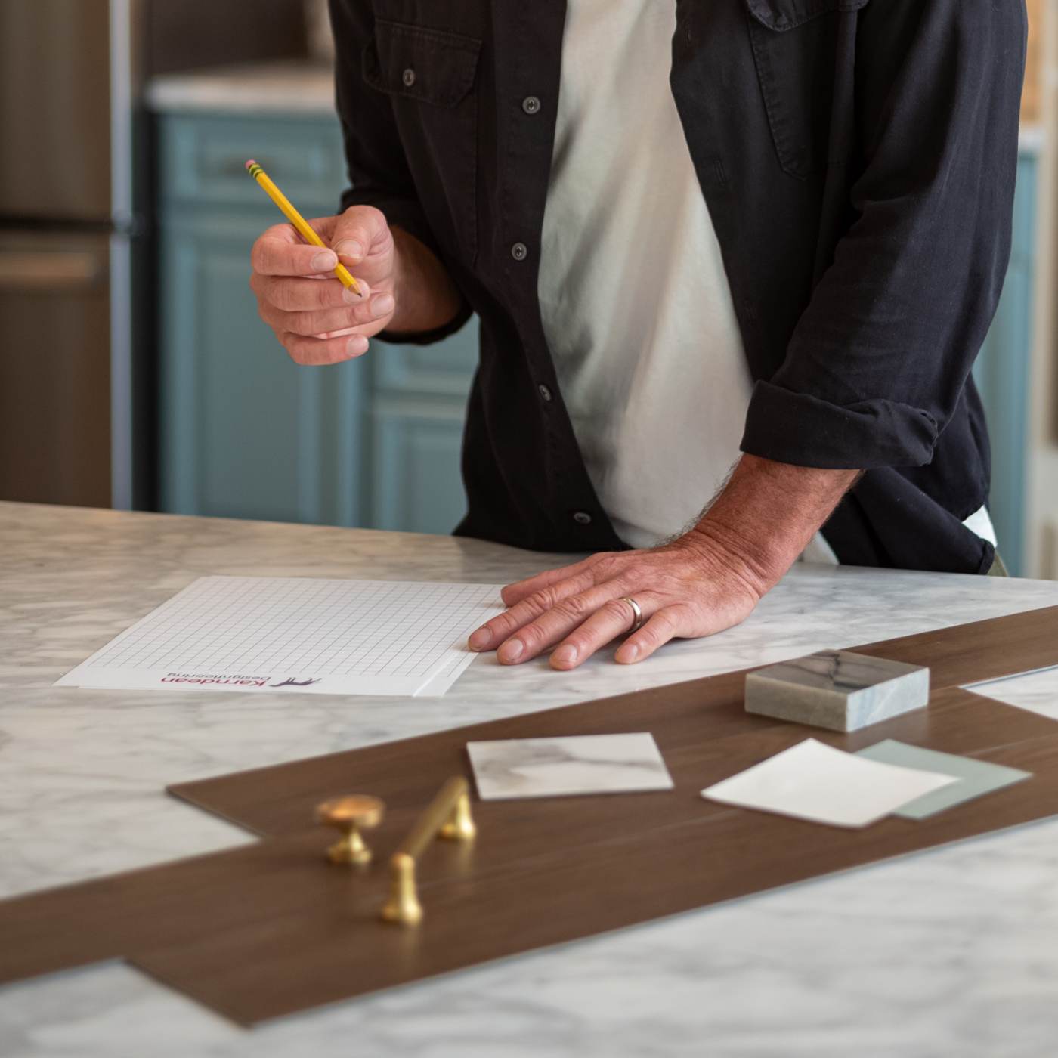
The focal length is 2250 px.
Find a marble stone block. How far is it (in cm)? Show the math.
Position in the image: (837, 689)
Edge pixels: (746, 691), (928, 687)
Size in the image = √((928 - 746)² + (691 - 687)²) = 182 px
True size ≈ 11.5 cm
Depth = focal length × true size / size in the image = 2250 × 11.5 / 182 = 142.2 cm
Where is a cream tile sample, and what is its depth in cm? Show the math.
Position in the image: (824, 785)
Edge pixels: (703, 790), (955, 781)
Size in the image = √((955 - 703)² + (790 - 781)²) = 252 px
True size ≈ 14.7 cm
Depth = focal length × true size / size in the image = 2250 × 14.7 / 252 = 131.2 cm
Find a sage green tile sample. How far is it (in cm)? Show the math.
Position in the image: (947, 766)
Edge pixels: (858, 756), (1029, 777)
Size in the image = √((1029 - 858)² + (777 - 756)²) = 172 px
True size ≈ 10.2 cm
Depth = focal length × true size / size in the image = 2250 × 10.2 / 172 = 133.4 cm
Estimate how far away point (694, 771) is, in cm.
133.9
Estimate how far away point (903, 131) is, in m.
1.749
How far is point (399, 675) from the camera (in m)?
1.529
